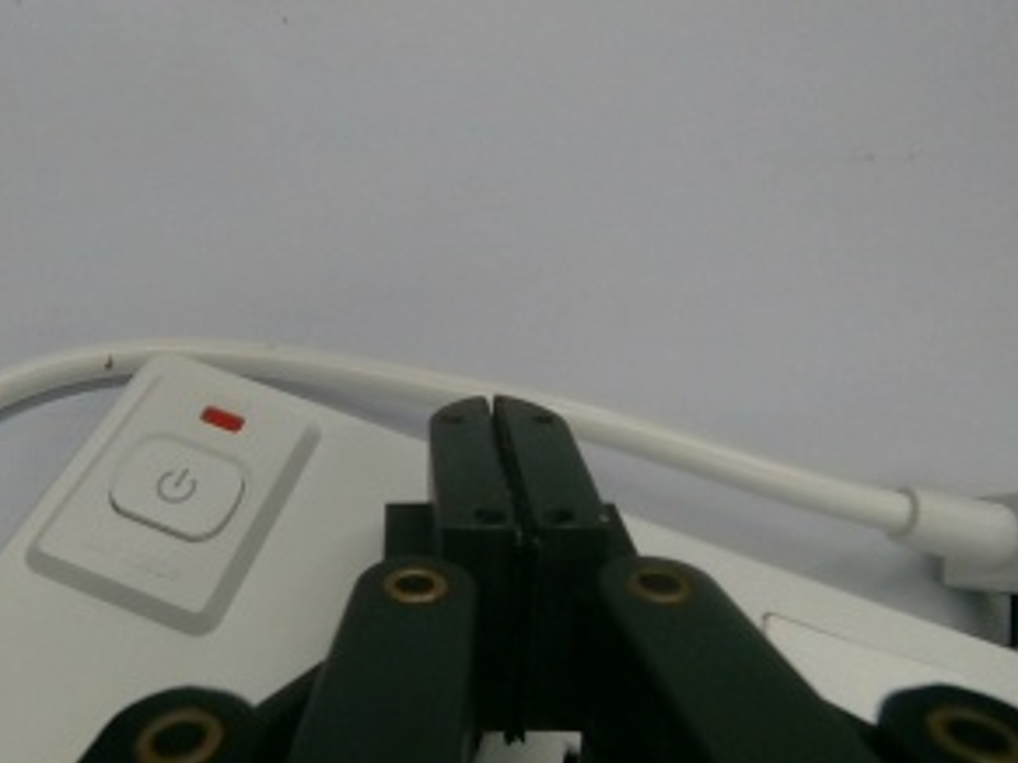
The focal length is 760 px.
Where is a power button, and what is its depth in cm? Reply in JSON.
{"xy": [180, 484], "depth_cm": 11.2}
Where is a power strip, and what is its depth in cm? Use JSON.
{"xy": [169, 579], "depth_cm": 10.4}
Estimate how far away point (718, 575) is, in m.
0.12
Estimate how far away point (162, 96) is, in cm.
21.5
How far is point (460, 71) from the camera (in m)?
0.24
